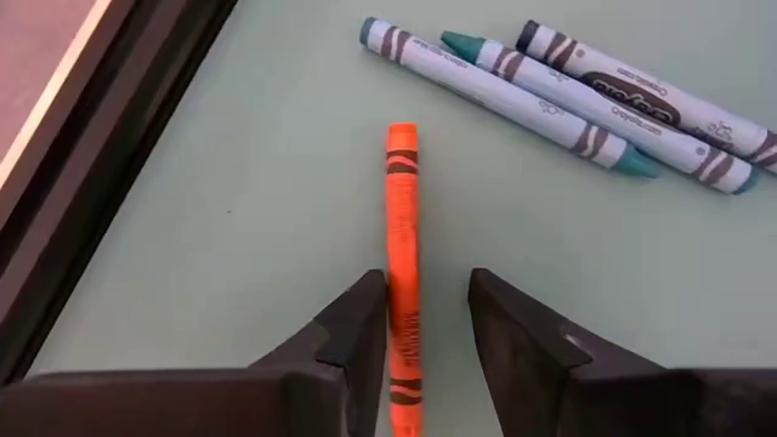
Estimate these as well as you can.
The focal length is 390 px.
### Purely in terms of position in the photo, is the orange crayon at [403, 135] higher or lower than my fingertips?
higher

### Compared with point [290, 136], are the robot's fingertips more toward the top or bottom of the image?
bottom

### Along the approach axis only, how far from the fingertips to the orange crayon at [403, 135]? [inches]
0.3

